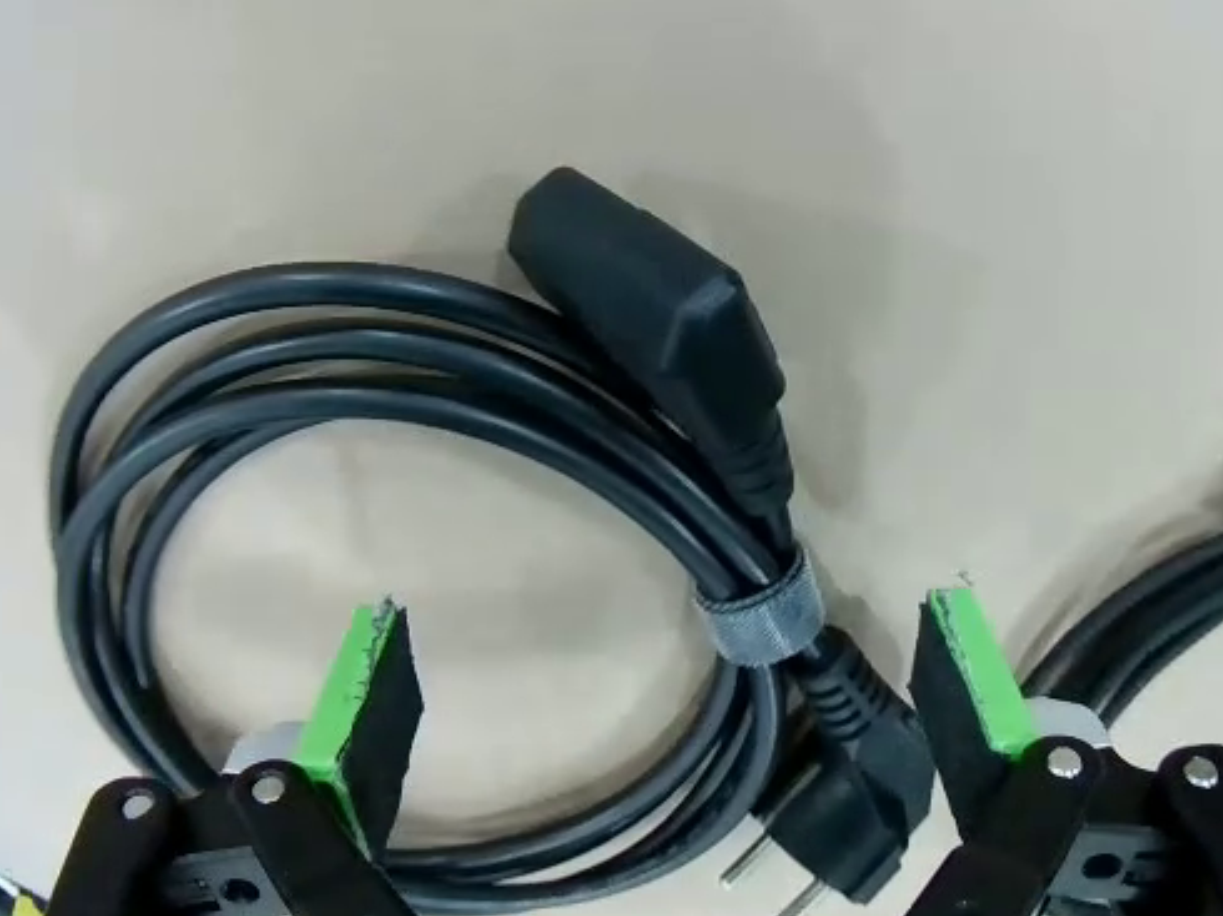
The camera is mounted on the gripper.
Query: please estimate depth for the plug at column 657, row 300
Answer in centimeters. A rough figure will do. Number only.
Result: 11
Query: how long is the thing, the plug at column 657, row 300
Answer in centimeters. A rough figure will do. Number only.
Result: 5
